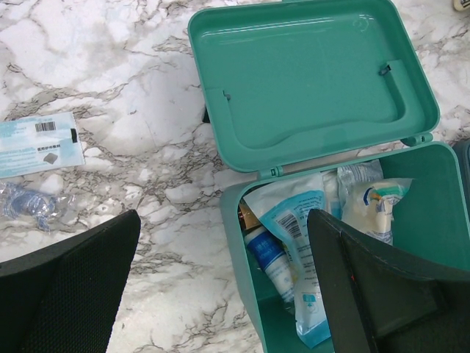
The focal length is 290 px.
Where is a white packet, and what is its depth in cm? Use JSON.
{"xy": [371, 201], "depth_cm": 27.6}
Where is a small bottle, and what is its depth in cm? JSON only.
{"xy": [272, 257], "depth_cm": 31.1}
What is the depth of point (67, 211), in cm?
31.3
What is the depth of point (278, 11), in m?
0.28
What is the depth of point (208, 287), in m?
0.34
